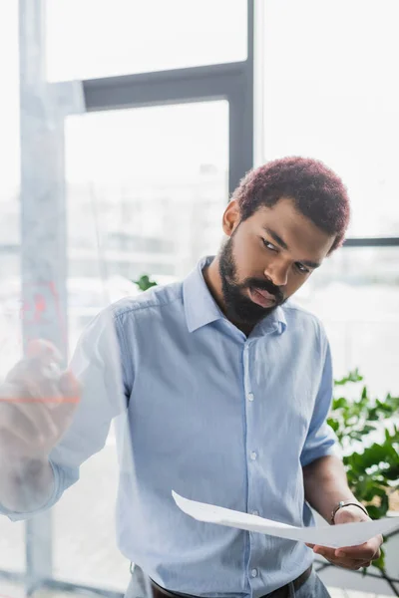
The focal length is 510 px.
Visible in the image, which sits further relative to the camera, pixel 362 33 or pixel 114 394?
pixel 362 33

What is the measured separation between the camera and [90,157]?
0.27 metres

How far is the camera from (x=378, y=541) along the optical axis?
636 mm

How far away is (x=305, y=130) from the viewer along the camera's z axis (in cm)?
132

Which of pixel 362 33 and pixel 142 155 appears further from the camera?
pixel 362 33

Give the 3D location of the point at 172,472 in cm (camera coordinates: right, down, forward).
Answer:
(-3, 19, 56)

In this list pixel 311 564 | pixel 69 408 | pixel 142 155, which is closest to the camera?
pixel 69 408

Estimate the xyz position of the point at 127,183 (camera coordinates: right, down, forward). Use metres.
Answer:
(-0.05, -0.08, 0.34)

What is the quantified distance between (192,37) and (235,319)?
51cm

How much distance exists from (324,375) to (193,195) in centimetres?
54

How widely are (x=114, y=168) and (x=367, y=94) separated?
119 cm

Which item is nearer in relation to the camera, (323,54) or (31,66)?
(31,66)

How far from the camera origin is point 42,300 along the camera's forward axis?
0.21m

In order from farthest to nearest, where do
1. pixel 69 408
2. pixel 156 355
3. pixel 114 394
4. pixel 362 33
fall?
pixel 362 33
pixel 156 355
pixel 114 394
pixel 69 408

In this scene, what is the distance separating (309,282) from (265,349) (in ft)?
2.23

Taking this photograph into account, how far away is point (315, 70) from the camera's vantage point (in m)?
1.31

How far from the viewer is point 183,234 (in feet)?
3.37

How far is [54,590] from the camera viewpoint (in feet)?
0.81

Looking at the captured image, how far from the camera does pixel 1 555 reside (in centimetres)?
22

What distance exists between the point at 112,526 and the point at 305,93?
126cm

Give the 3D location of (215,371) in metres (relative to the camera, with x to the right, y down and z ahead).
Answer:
(0.02, 0.09, 0.65)

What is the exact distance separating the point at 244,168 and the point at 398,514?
2.87 feet

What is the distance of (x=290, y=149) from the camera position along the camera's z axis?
132cm
